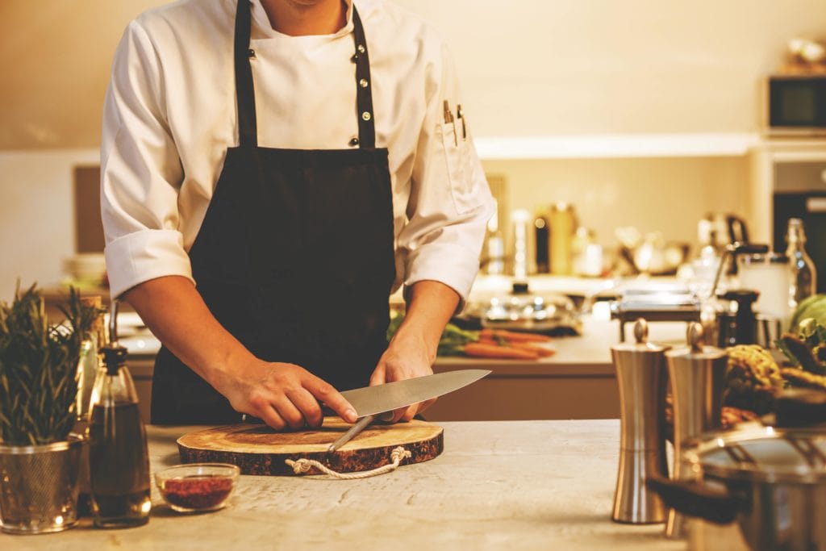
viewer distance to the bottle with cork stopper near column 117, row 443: 62.5 in
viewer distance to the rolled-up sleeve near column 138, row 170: 81.3 in
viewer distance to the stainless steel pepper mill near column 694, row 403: 59.1 in
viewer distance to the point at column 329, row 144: 87.0 in
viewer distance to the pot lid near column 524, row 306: 137.9 in
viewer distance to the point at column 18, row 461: 62.6 in
